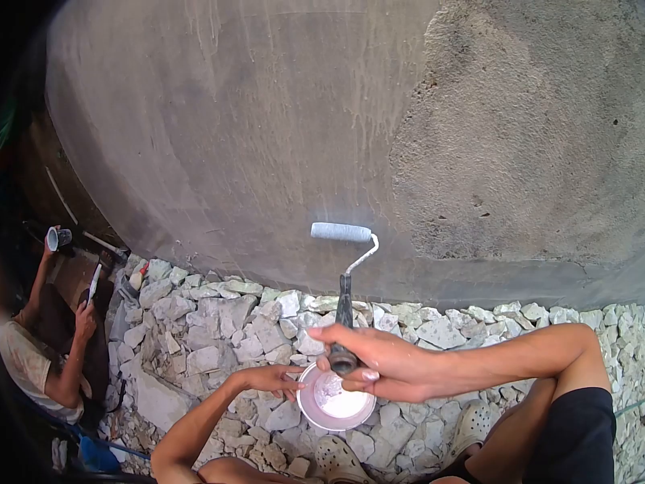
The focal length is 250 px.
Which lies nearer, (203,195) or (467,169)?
(467,169)

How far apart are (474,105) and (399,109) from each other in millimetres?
107

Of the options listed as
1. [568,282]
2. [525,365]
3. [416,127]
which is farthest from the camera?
[568,282]

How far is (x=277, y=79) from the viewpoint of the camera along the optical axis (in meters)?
0.294

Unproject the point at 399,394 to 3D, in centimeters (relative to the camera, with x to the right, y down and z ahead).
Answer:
(7.0, 15.1, 20.2)

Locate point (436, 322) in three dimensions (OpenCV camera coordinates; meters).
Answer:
(0.323, 0.237, 0.641)

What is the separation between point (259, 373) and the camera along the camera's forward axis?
0.421 m

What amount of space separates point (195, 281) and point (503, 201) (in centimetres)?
95.8

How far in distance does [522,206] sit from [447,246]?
18.5cm

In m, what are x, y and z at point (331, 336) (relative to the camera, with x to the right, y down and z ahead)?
(0.007, 0.090, 0.225)

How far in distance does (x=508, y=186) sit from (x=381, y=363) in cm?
35.6

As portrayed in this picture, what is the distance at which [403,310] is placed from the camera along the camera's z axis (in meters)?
0.686

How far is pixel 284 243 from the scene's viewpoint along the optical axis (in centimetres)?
60.2

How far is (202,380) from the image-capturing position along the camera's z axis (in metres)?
0.628

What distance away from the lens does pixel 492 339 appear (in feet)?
1.918

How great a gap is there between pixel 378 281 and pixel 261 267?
341 mm

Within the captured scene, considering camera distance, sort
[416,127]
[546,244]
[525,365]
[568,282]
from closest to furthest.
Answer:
1. [525,365]
2. [416,127]
3. [546,244]
4. [568,282]

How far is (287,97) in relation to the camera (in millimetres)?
316

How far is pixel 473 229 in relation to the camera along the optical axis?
0.427 m

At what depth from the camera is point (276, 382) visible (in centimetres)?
43.0

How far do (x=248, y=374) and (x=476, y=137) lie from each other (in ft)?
1.823

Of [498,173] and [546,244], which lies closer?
[498,173]

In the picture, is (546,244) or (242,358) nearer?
(546,244)
